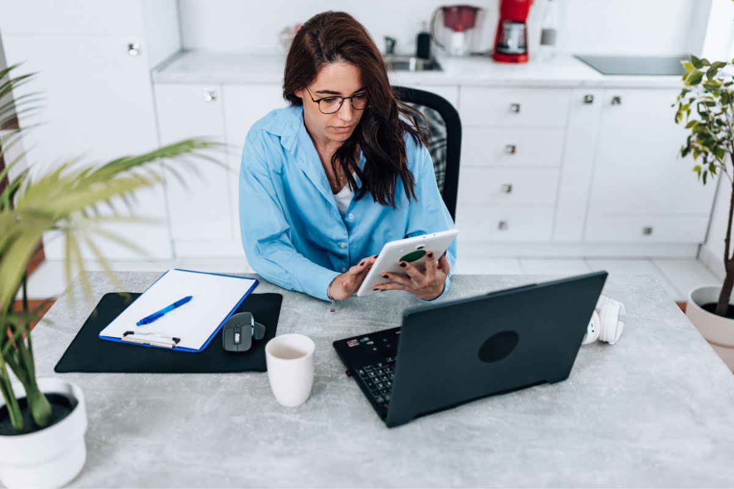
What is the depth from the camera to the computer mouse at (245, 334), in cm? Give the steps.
Opposite edges: (221, 332), (265, 332)
True size parallel to the image plane: about 8.2 cm
Size in pixels = 265 - 221 = 44 px
Focal length: about 660 px
Depth = focal length * true size / size in pixels = 660 * 8.2 / 44 = 123.0 cm
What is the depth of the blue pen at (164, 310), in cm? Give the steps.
Opposite edges: (137, 325), (193, 297)
True size parallel to the image plane: about 12.5 cm
Size in pixels = sqrt((193 - 137)^2 + (325 - 297)^2) = 63 px
Depth = focal length * true size / size in pixels = 660 * 12.5 / 63 = 131.0 cm
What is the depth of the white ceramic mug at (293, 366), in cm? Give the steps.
Opposite edges: (289, 333), (289, 407)
True size parallel to the image plane: about 12.1 cm
Size in pixels = 407 - 333 = 74 px
Depth = focal length * true size / size in pixels = 660 * 12.1 / 74 = 107.9 cm
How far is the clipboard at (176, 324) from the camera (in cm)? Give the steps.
Opposite edges: (99, 336), (257, 281)
True size parallel to the image plane: about 34.0 cm
Size in pixels = sqrt((257 - 99)^2 + (336 - 281)^2) = 167 px
Depth = focal length * true size / size in pixels = 660 * 34.0 / 167 = 134.4 cm
